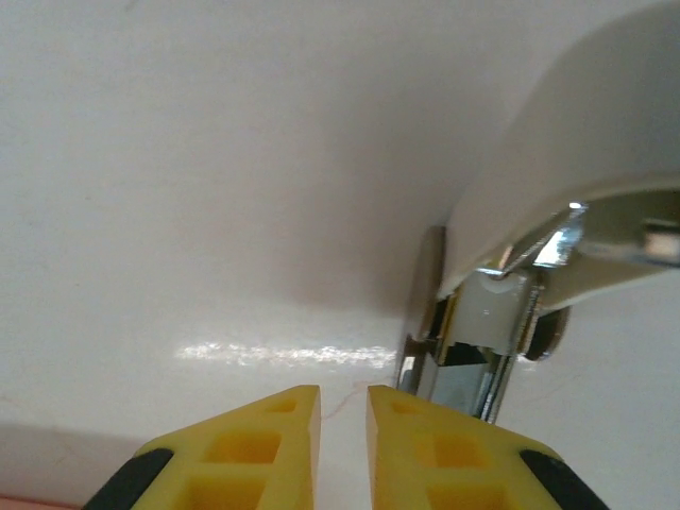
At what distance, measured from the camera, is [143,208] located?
10.9 centimetres

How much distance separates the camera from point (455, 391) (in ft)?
0.313

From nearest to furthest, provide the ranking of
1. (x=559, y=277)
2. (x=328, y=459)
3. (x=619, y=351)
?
(x=559, y=277) → (x=619, y=351) → (x=328, y=459)

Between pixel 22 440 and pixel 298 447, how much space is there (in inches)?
5.32

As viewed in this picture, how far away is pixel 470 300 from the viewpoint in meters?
0.084

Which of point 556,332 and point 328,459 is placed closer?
point 556,332

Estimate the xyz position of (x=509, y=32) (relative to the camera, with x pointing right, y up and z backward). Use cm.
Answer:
(3.5, 4.6, -8.5)

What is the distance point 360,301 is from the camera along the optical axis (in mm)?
110

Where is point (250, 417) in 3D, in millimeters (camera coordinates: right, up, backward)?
(-16, -29, -75)

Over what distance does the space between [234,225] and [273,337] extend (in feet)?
0.109

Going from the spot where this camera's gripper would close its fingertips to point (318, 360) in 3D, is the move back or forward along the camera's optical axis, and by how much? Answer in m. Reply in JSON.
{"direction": "forward", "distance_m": 0.024}

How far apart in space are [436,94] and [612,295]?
0.065 meters

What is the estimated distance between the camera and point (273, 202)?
0.104 meters

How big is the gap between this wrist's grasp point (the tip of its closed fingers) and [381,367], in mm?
25

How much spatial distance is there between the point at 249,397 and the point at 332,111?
0.281 ft

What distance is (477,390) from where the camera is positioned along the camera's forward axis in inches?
3.73

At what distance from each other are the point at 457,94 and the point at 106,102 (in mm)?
83

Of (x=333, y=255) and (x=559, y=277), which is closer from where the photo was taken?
(x=559, y=277)

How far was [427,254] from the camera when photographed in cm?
9.8

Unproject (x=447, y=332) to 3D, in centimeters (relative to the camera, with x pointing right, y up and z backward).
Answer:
(2.3, -1.6, -8.8)

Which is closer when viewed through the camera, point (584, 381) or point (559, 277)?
point (559, 277)

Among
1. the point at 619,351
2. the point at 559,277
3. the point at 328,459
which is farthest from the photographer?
the point at 328,459

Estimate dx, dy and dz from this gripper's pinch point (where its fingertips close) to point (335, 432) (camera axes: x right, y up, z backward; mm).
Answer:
(-2, -20, -32)

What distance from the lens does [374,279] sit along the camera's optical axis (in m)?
0.108

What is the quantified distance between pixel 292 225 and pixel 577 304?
0.242 feet

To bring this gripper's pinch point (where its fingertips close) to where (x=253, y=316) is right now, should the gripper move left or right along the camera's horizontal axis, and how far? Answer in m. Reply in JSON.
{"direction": "left", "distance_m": 0.025}

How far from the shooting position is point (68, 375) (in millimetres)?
132
